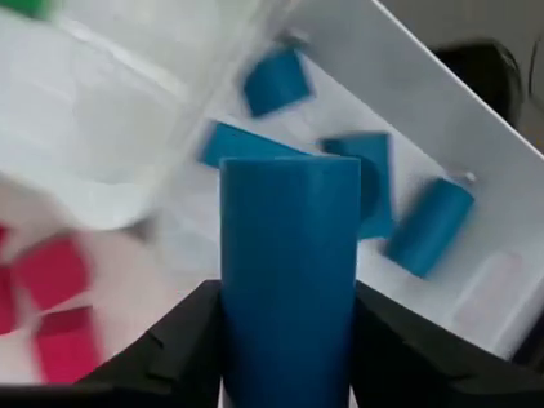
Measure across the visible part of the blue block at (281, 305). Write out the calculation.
Actual span ≈ 2.7 cm
Endpoints: (222, 305), (353, 305)
Span in pixels = 353 - 222 = 131 px
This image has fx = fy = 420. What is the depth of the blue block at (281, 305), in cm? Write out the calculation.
Depth = focal length · actual span / span in pixels = 420 · 2.7 / 131 = 8.7 cm
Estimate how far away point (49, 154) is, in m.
0.23
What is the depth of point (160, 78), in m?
0.23
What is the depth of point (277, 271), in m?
0.08
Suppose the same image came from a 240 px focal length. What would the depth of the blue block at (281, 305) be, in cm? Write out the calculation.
Depth = focal length · actual span / span in pixels = 240 · 2.7 / 131 = 4.9 cm
